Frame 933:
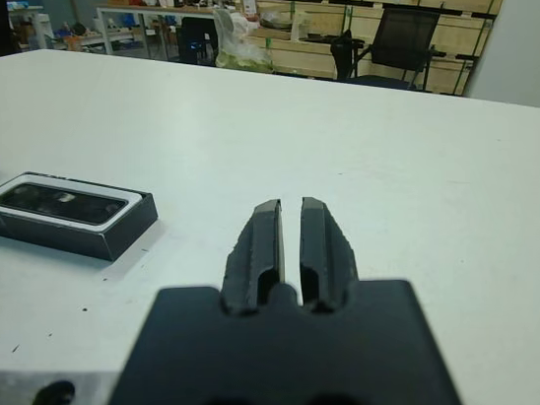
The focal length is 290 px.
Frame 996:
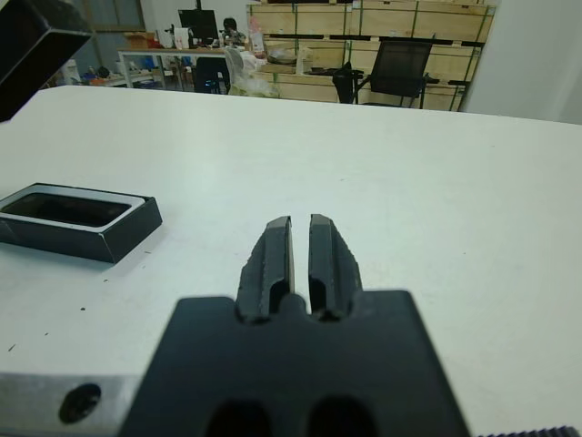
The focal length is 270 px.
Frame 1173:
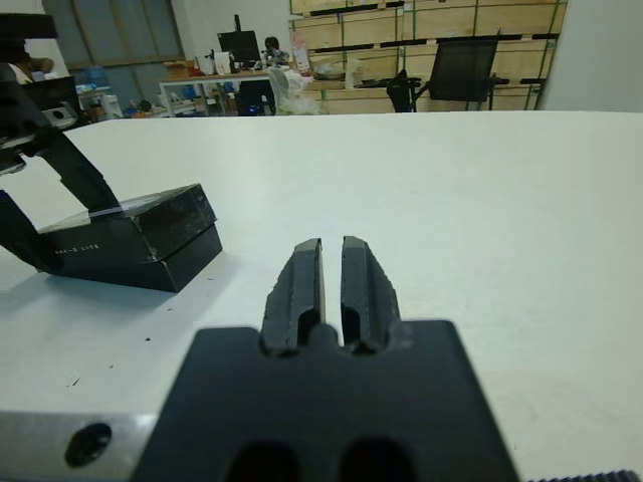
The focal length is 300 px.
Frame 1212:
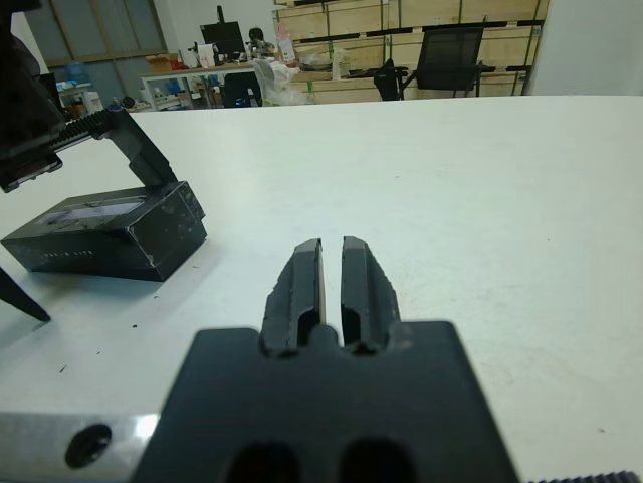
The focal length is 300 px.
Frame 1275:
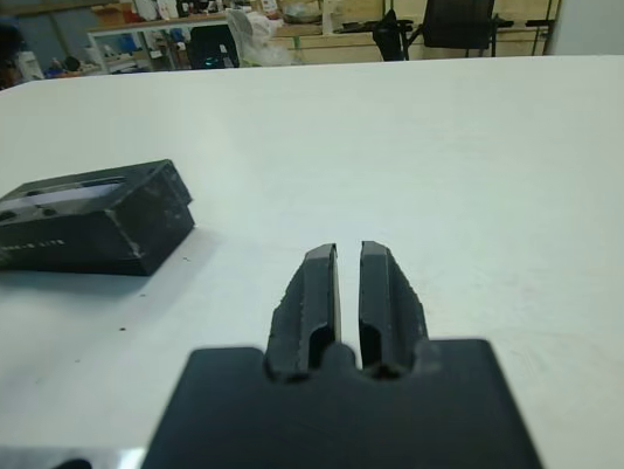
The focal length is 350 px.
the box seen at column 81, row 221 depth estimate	170 mm
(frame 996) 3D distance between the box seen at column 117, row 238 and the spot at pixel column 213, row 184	113 mm
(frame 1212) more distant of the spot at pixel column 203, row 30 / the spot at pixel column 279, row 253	The spot at pixel column 203, row 30
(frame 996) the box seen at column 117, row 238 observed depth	165 mm
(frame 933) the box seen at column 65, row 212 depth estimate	194 mm
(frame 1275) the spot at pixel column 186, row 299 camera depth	163 mm
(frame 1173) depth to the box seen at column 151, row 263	167 mm
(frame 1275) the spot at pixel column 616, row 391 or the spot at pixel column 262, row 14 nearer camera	The spot at pixel column 616, row 391
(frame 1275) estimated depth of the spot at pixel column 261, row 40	2622 mm
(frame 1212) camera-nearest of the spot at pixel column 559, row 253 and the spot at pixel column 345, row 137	The spot at pixel column 559, row 253
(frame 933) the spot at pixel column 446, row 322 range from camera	149 mm
